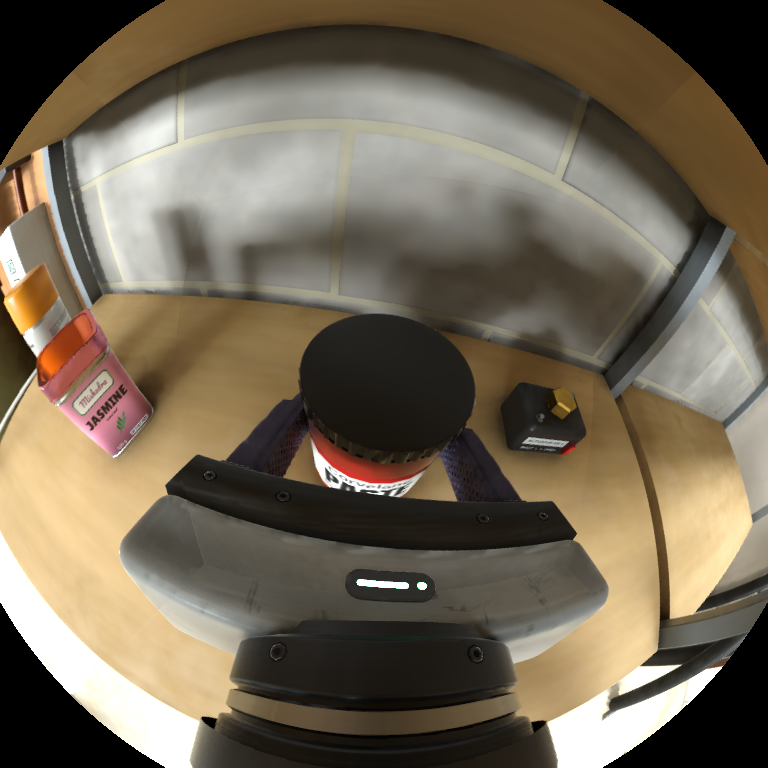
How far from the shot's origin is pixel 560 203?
20.5 cm

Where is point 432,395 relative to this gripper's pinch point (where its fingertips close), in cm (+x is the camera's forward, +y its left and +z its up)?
(-8.0, -2.9, 1.2)

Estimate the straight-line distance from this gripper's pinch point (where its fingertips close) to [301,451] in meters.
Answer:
0.08

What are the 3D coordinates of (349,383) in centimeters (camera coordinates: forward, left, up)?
(12.4, 1.6, 0.0)

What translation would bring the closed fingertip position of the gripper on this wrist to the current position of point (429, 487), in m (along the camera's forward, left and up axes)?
(0.007, -0.044, -0.071)

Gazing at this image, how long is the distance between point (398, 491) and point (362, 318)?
0.371 ft

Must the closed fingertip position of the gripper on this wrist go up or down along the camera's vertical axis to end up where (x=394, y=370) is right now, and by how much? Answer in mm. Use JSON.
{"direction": "up", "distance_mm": 24}

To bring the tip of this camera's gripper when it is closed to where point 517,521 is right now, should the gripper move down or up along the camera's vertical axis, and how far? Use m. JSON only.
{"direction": "down", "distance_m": 0.025}

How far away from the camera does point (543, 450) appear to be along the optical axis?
238 millimetres

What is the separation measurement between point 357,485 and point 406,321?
10.4 cm

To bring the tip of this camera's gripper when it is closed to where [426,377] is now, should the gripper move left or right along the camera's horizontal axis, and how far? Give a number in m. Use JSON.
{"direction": "right", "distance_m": 0.027}

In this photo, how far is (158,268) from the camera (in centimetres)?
30.3

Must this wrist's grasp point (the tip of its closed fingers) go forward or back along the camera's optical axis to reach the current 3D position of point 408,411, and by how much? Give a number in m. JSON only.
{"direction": "back", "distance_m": 0.088}

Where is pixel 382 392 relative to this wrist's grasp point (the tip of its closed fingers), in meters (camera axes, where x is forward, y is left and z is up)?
(-0.084, -0.005, 0.014)

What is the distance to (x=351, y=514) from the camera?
0.213 ft

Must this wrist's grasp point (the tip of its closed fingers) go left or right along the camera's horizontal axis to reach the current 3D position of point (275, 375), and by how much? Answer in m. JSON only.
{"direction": "left", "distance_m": 0.108}

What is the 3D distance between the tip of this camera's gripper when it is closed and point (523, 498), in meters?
0.17

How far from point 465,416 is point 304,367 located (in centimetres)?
8.1

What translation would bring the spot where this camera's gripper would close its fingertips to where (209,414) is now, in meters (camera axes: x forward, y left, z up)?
(0.012, 0.164, -0.012)

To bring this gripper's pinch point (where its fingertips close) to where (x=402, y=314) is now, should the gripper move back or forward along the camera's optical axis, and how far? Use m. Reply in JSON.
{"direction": "forward", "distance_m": 0.153}
